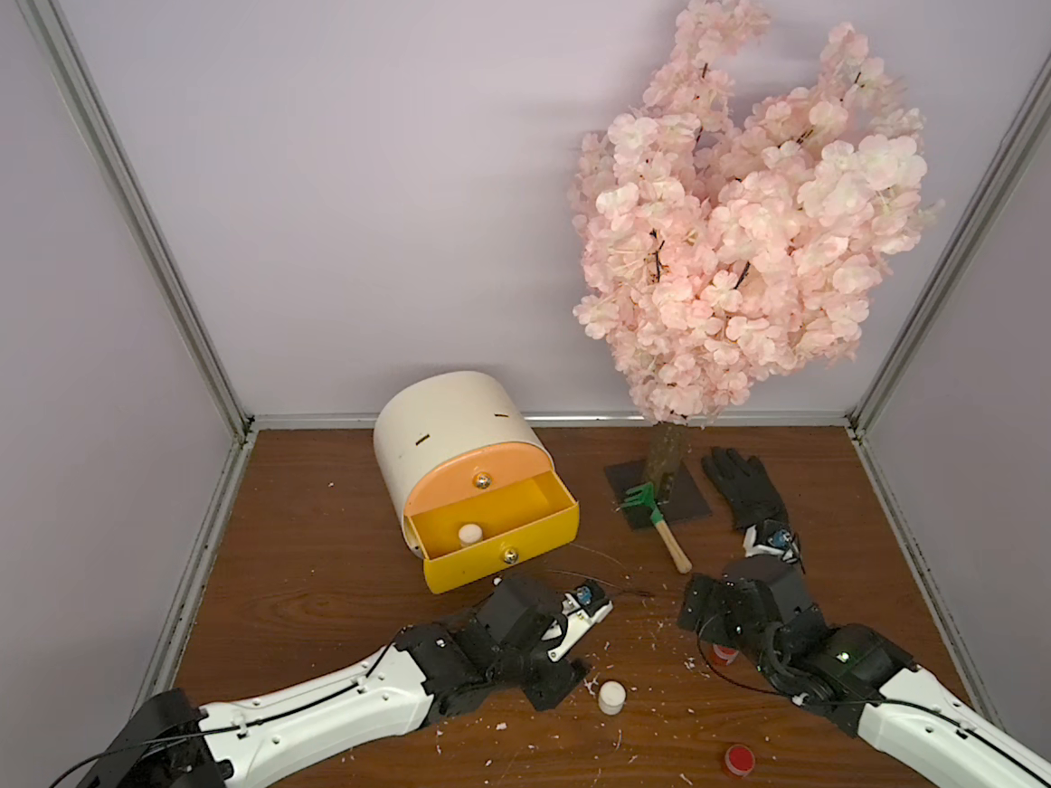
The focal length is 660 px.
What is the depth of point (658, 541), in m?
1.043
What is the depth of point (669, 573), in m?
1.018
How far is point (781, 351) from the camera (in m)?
0.679
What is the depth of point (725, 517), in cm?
109.5
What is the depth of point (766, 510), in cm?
107.9
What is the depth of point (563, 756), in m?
0.847
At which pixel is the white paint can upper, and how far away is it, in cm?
(612, 696), 86.6 cm
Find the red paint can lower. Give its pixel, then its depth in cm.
(740, 758), 81.4 cm
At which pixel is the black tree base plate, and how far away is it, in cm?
(682, 500), 110.5 cm
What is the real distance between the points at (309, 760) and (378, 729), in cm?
6.0
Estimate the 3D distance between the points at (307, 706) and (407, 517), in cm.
41.1
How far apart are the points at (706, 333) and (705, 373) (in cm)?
14.4
